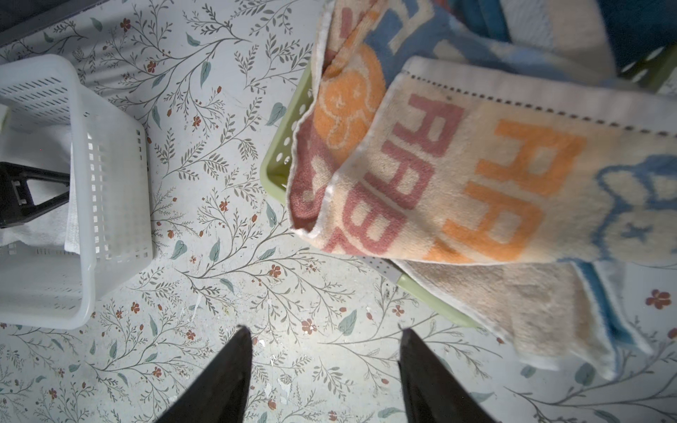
Q: left or right: which way should the lettered orange-blue towel seen at (476, 175) move to be centred horizontally in the shot?
A. right B. left
A: B
Q: For a robot that picked up the lettered orange-blue towel seen at (476, 175), which way would it carry it to reach the floral covering seen at (219, 256), left or right in the frame?
A. right B. left
A: B
Q: to avoid bumping into the green basket seen at (282, 153), should the gripper go left or right?
A. right B. left
A: A
Q: Image-space vertical direction needed to move the green basket seen at (282, 153) onto the floral covering seen at (219, 256): up or down?
A. up B. down
A: B
Q: For the lettered orange-blue towel seen at (476, 175), the stationary target, which direction must the coral towel seen at (306, 172) be moved horizontally in the image?
A. left B. right
A: B
Q: Toward the coral towel seen at (306, 172) in the image: is the floral covering seen at (219, 256) moved up or down?
A. down B. up
A: B
Q: Which vertical direction in the frame gets the floral covering seen at (219, 256) over to the lettered orange-blue towel seen at (476, 175)?
A. down B. up
A: B
